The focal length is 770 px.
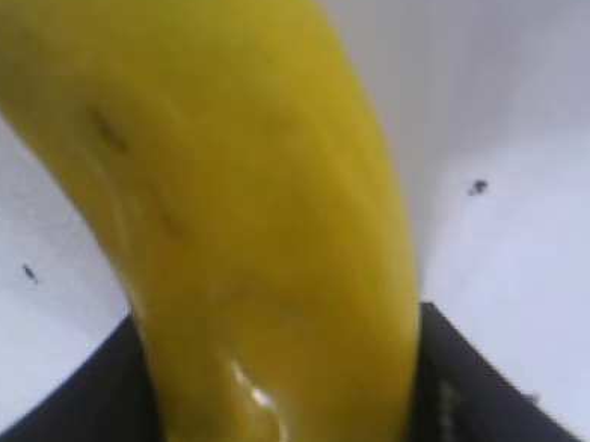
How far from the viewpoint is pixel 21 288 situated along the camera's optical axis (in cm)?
12.4

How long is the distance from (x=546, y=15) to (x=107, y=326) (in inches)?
3.29

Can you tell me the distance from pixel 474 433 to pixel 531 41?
5.6 cm

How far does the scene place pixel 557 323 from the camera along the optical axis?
0.133 meters

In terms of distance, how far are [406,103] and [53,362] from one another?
0.237ft

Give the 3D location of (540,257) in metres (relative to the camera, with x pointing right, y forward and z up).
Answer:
(0.039, 0.126, -0.006)

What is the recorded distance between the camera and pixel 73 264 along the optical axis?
0.123 m

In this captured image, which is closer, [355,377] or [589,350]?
[355,377]

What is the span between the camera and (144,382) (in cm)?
9.7

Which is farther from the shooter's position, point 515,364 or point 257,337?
point 515,364

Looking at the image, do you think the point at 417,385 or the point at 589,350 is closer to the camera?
the point at 417,385

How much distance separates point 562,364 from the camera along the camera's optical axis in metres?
0.137

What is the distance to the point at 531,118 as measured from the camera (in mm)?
115

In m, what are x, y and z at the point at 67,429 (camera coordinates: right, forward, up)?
(-0.024, 0.083, -0.022)

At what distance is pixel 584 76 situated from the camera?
0.369ft

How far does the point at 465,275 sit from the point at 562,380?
0.094 feet

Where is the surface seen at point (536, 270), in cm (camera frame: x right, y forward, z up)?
(3.9, 12.7, -0.8)

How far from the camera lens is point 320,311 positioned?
0.093 metres

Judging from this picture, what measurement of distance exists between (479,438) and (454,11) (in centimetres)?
5.7

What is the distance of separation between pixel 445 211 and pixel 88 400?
2.39 inches

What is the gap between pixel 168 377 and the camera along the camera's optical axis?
9.7 cm
